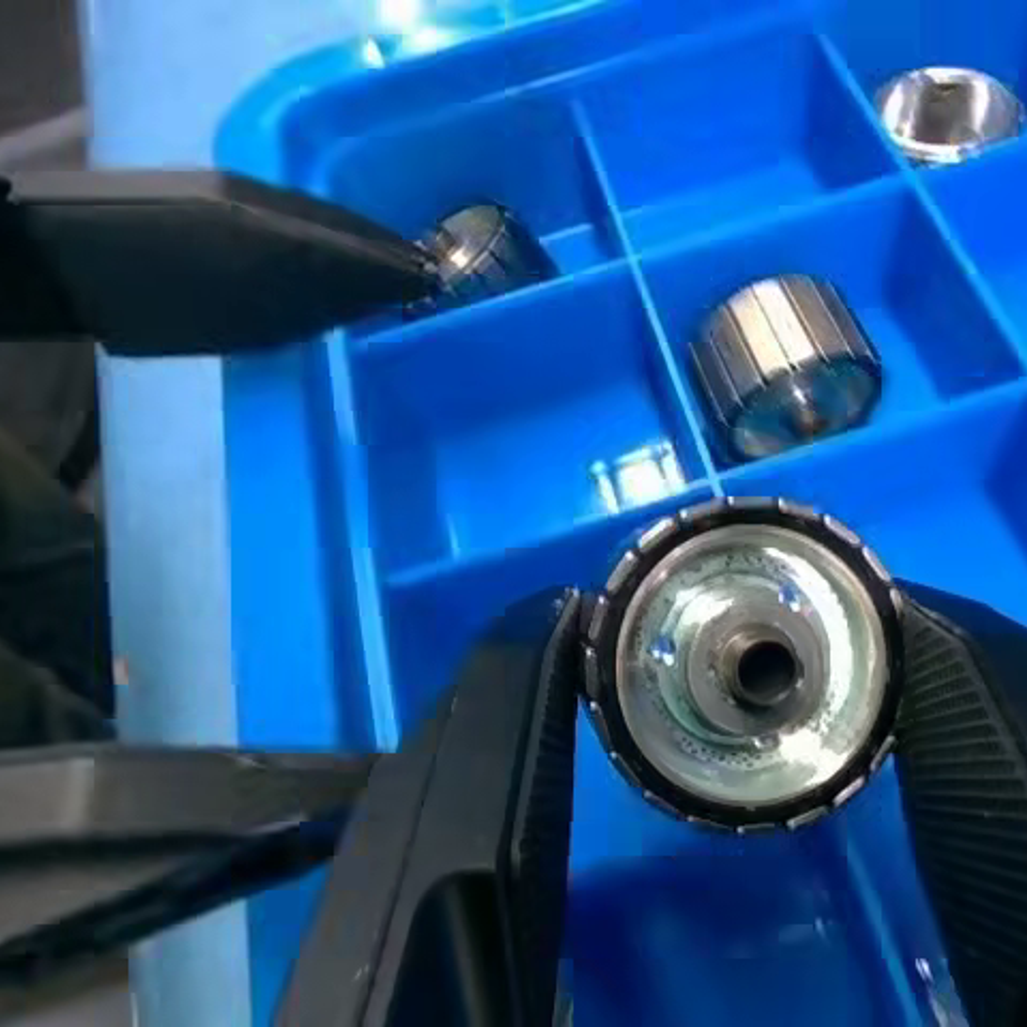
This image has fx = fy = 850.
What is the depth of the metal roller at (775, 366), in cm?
15.1
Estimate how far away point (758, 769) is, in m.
0.091
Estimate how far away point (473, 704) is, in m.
0.072
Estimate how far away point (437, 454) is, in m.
0.174
